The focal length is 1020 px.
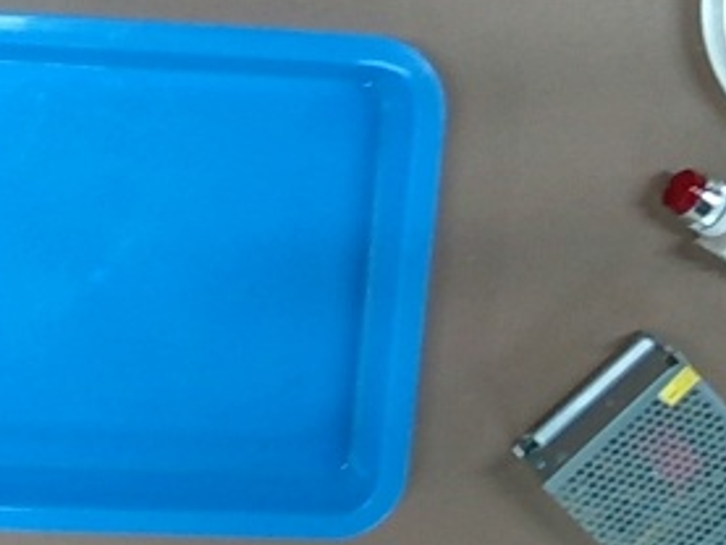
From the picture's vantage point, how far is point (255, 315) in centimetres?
54.2

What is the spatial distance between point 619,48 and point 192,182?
0.23 metres

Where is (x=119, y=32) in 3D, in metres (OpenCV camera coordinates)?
(-0.114, -0.112, 0.461)

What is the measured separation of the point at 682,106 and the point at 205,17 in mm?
257

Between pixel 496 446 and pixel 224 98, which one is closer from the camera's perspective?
pixel 224 98

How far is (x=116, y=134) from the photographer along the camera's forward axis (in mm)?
502

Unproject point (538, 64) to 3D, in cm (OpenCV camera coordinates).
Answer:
(9.0, -10.9, 53.8)

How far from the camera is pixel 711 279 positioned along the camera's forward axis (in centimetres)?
58.9

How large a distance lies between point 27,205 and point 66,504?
0.522 ft

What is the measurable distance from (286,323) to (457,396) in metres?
0.11

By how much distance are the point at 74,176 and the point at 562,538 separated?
34.8 cm

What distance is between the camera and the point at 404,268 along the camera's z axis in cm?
52.5

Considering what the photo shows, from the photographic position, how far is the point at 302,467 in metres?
0.57

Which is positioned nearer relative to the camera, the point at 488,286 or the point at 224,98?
the point at 224,98

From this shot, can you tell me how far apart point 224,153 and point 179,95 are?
3.7 centimetres

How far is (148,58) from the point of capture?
1.585 ft

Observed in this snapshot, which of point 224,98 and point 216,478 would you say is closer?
point 224,98

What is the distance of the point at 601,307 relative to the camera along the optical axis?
1.905ft

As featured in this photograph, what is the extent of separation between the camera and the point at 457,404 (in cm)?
57.9

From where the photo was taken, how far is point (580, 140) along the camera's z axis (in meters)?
0.55

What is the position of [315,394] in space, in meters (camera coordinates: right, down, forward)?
(-0.027, 0.066, 0.560)
